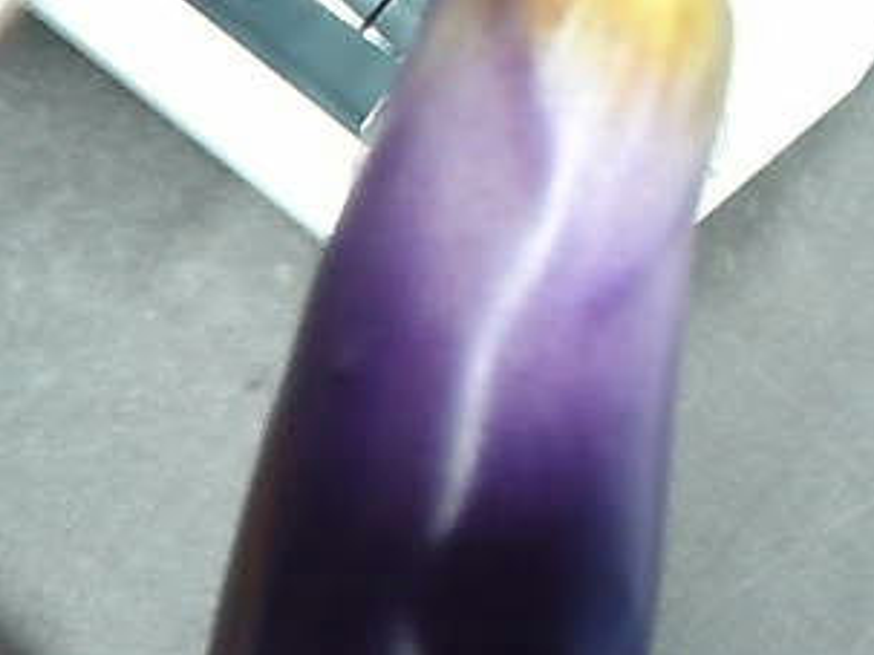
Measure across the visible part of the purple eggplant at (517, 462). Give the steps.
Physical size ≈ 3.0 cm
Edges: (265, 435), (667, 479)
Size in pixels = √((667 − 265)² + (479 − 435)²) = 404 px
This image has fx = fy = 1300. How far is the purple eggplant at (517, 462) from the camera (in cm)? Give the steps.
Depth = focal length × physical size / size in pixels = 1300 × 3.0 / 404 = 9.7 cm
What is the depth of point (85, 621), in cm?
38.5
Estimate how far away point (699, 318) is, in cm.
49.0
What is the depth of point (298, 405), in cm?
9.6
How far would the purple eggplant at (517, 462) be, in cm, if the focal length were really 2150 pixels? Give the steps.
Depth = focal length × physical size / size in pixels = 2150 × 3.0 / 404 = 16.0 cm
